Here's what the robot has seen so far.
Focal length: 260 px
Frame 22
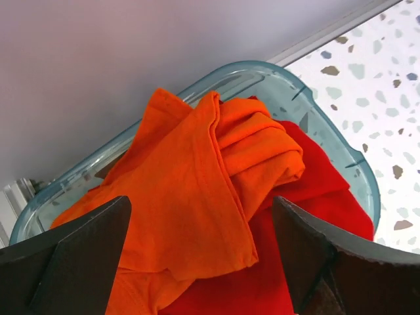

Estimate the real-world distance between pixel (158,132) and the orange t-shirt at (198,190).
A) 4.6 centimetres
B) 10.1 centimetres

B) 10.1 centimetres

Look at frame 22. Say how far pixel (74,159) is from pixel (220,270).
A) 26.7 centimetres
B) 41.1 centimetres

A) 26.7 centimetres

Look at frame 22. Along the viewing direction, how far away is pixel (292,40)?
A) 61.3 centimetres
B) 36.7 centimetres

B) 36.7 centimetres

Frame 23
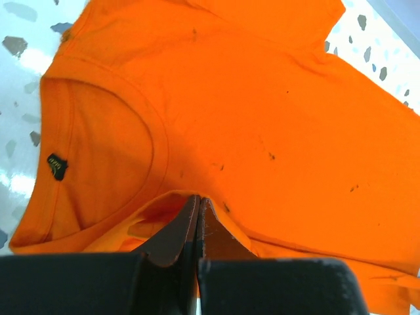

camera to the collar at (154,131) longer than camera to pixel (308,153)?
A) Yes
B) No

B) No

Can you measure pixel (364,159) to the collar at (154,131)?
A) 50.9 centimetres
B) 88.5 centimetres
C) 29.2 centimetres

C) 29.2 centimetres

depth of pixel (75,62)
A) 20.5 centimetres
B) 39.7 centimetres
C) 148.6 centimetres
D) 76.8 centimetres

A) 20.5 centimetres

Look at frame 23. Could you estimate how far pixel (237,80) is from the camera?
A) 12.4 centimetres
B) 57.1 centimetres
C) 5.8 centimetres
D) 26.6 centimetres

D) 26.6 centimetres

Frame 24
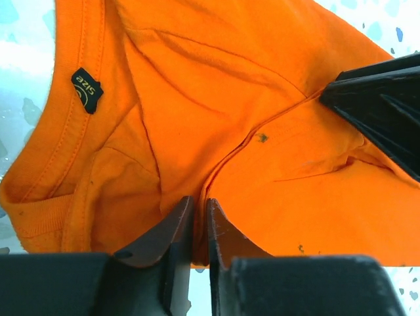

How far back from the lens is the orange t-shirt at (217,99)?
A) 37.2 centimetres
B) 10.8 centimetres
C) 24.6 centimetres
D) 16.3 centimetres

D) 16.3 centimetres

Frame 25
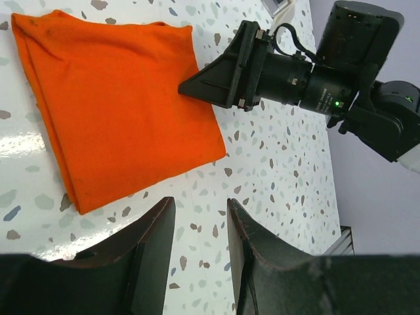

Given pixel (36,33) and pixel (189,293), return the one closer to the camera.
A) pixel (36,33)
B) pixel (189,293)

A) pixel (36,33)

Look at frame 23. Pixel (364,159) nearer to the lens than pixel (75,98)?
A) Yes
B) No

B) No

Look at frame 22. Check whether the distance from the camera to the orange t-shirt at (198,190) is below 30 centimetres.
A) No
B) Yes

B) Yes

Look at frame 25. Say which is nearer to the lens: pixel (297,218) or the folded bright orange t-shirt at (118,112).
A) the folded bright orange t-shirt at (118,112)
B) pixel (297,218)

A) the folded bright orange t-shirt at (118,112)

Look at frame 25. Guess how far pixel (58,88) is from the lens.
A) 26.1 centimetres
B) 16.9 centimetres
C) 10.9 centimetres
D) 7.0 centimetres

A) 26.1 centimetres

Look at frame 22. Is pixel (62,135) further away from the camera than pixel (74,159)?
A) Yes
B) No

B) No

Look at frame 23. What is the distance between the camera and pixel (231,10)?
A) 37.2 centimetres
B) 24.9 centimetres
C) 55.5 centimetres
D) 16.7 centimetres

B) 24.9 centimetres

